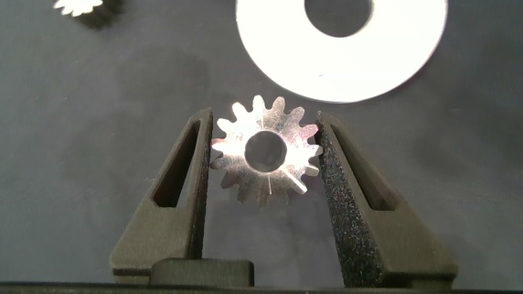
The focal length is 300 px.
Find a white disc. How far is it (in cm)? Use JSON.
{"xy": [339, 70], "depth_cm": 19.9}
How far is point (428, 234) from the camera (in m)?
0.070
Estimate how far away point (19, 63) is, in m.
0.230
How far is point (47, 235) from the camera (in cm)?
21.6
